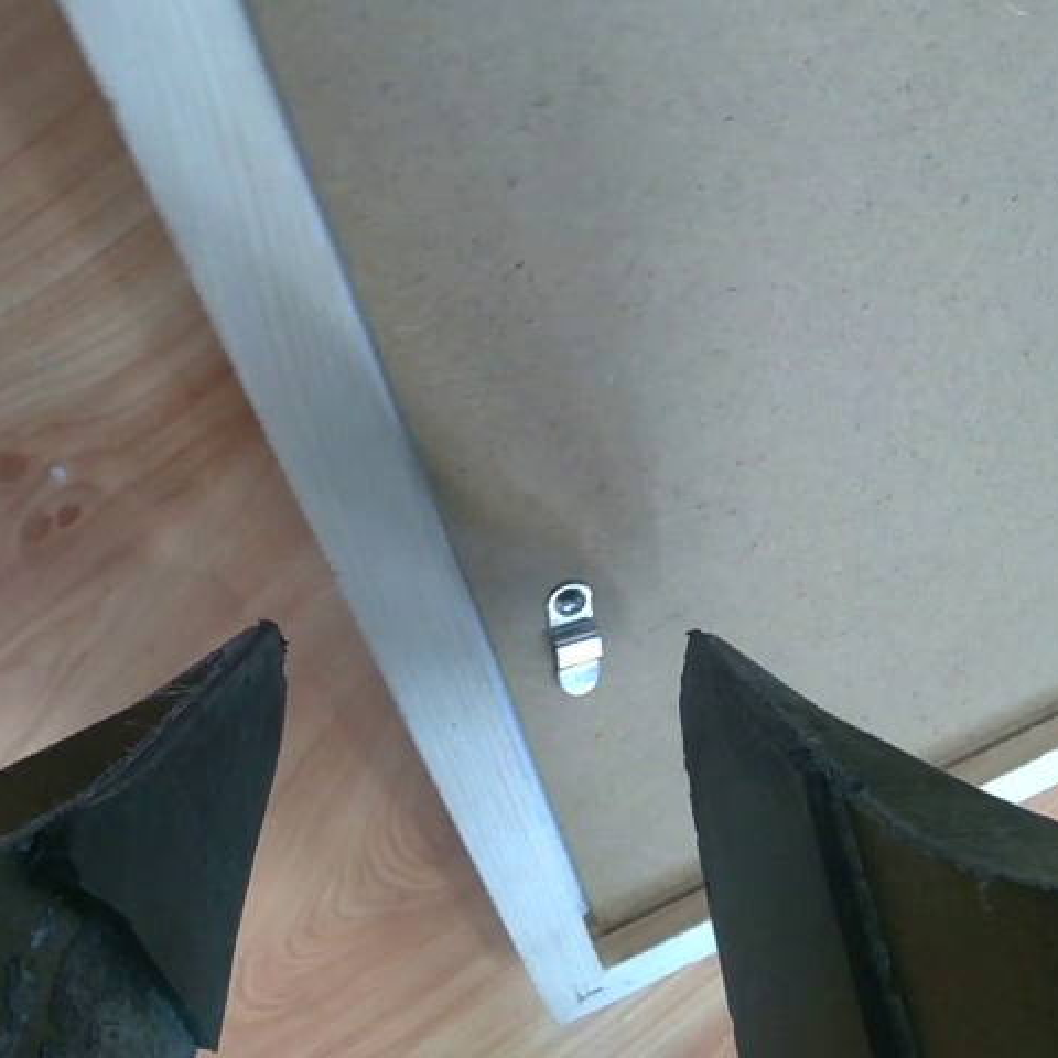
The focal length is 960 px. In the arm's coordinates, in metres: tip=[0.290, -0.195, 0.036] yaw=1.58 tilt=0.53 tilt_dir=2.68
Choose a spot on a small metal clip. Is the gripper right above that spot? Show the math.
Small metal clip: at (571, 600)
Where the gripper would land: (472, 634)
Error right in the image: about 0.019 m
Error up in the image: about 0.001 m
Image right, in the arm's axes = (cos(yaw), sin(yaw)) = (cos(1.58), sin(1.58)) = (-0.009, 1.000)
Image up, in the arm's axes = (-sin(yaw), cos(yaw)) = (-1.000, -0.009)
Move = error right * image right + error up * image up = 0.019 * (-0.009, 1.000) + 0.001 * (-1.000, -0.009) = (-0.001, 0.019) m
Target = tip + move = (0.290, -0.195) + (-0.001, 0.019) = (0.289, -0.176) m
Length of the move = sqrt((-0.001)^2 + 0.019^2) = 0.019 m
Lined up (within 0.02 m)? 0.019 < 0.02, so yes
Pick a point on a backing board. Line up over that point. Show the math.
Backing board: at (882, 296)
Where the gripper would land: (472, 634)
Error right in the image: about 0.066 m
Error up in the image: about 0.051 m
Image right, in the arm's axes = (cos(yaw), sin(yaw)) = (cos(1.58), sin(1.58)) = (-0.009, 1.000)
Image up, in the arm's axes = (-sin(yaw), cos(yaw)) = (-1.000, -0.009)
Move = error right * image right + error up * image up = 0.066 * (-0.009, 1.000) + 0.051 * (-1.000, -0.009) = (-0.052, 0.066) m
Target = tip + move = (0.290, -0.195) + (-0.052, 0.066) = (0.238, -0.129) m
Length of the move = sqrt((-0.052)^2 + 0.066^2) = 0.084 m
Lined up before moving (within 0.02 m)? 0.084 >= 0.02, so no
